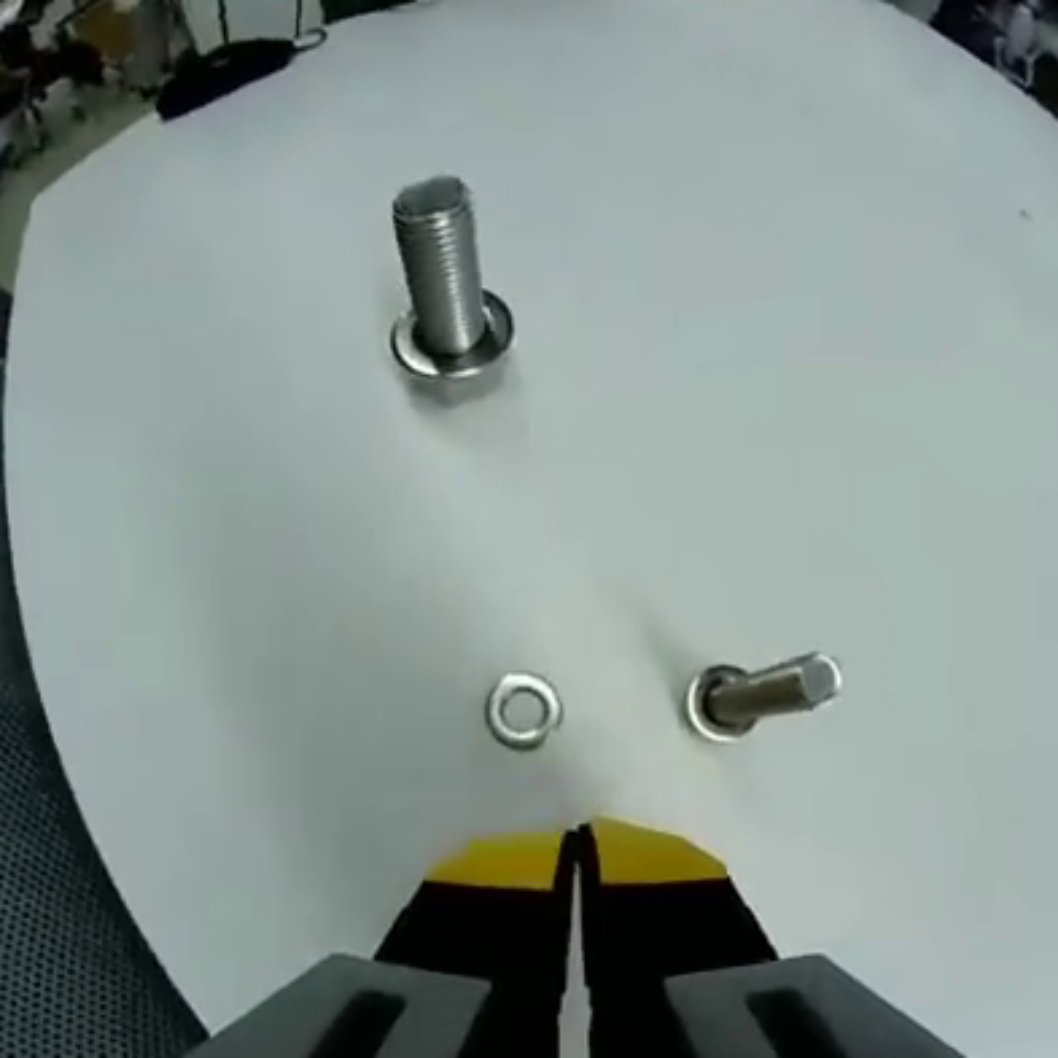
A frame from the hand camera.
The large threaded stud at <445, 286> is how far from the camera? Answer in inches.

5.0 in

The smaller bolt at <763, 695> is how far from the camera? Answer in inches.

4.0 in

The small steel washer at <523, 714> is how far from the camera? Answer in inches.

5.5 in

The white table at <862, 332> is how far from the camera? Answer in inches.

7.1 in

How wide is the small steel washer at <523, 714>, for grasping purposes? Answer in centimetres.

1.9 cm

